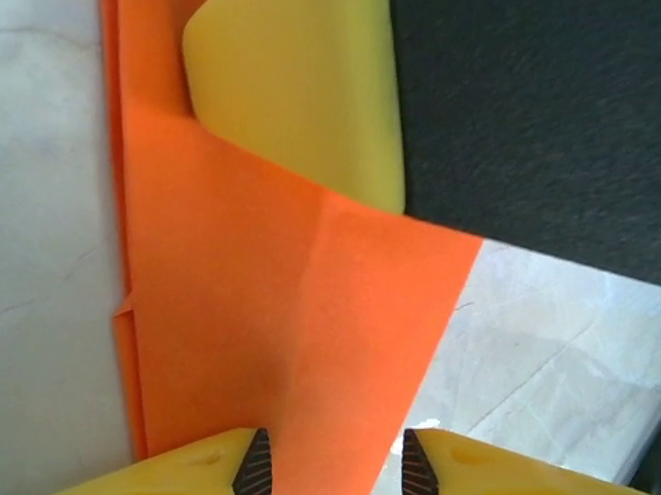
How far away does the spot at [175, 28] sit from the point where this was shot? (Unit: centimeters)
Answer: Looks like 8 cm.
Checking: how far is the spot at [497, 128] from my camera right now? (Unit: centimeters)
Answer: Around 6 cm.
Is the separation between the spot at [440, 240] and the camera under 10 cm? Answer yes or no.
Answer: no
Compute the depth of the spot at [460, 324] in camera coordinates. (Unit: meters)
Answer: I'd estimate 0.15 m.
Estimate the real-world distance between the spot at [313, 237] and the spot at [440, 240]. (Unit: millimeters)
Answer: Estimated: 42 mm.
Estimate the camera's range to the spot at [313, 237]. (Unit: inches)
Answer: Roughly 4 in.
